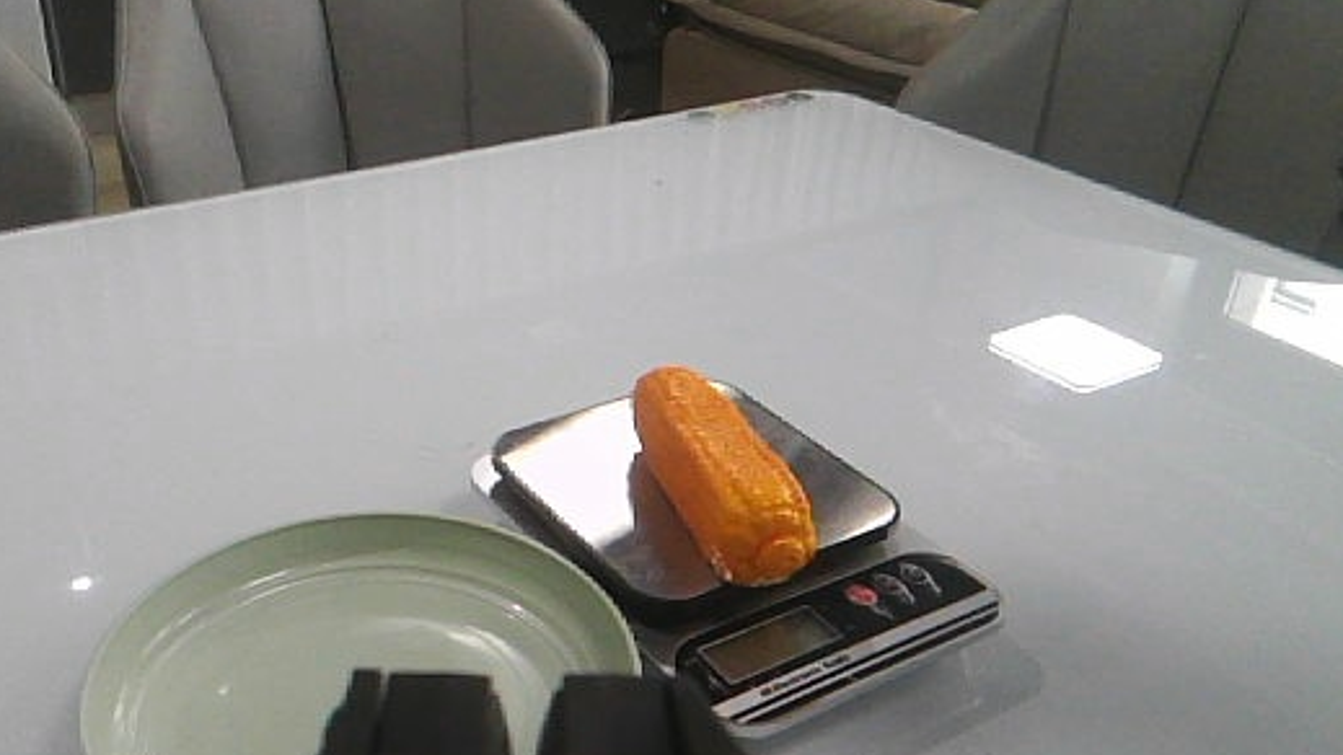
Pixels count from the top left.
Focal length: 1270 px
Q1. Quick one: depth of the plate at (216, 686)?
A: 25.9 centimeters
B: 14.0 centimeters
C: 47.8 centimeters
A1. C

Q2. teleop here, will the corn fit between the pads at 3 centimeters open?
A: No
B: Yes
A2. A

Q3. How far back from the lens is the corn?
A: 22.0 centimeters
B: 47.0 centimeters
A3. B

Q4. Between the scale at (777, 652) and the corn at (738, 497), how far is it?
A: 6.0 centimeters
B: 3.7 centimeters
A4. A

